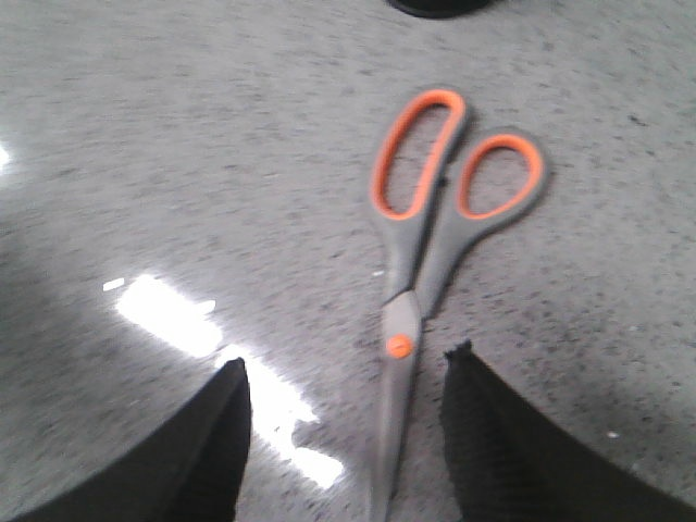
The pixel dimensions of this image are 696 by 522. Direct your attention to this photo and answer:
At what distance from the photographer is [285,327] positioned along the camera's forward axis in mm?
242

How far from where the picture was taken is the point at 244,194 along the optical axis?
25.9cm

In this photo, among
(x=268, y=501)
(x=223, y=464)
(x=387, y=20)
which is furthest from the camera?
(x=387, y=20)

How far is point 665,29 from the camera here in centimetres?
25.8

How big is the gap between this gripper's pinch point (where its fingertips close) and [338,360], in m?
0.121

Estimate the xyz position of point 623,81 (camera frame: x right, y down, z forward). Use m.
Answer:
(0.128, -0.080, 0.253)

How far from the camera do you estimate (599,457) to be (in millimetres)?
75

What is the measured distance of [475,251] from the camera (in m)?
0.242

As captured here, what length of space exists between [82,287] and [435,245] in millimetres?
169

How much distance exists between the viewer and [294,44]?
0.277 metres

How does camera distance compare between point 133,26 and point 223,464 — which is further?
point 133,26

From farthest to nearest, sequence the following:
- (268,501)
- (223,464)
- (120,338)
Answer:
(120,338)
(268,501)
(223,464)

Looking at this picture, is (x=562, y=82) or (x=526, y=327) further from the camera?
(x=562, y=82)

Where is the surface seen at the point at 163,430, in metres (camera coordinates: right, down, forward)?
(-0.030, 0.028, 0.084)

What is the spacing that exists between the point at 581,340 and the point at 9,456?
0.256 m

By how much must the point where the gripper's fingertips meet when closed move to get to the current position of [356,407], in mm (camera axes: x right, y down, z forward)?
(1, 36, 114)

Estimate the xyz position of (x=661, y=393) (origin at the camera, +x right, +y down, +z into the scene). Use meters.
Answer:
(0.126, 0.059, 0.219)

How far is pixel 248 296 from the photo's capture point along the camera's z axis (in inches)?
9.73

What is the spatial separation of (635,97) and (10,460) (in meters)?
0.329

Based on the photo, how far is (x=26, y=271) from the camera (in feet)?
0.858

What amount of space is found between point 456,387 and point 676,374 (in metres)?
0.163

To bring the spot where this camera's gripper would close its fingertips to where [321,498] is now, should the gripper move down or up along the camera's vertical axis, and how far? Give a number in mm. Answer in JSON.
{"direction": "down", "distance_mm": 72}

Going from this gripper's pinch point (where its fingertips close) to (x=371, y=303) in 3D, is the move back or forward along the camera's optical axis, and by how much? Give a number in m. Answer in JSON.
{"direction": "forward", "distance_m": 0.124}

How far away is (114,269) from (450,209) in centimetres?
16.1

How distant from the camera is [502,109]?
0.840ft

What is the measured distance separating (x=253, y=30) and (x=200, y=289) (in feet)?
0.455

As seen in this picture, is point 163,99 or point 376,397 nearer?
point 376,397
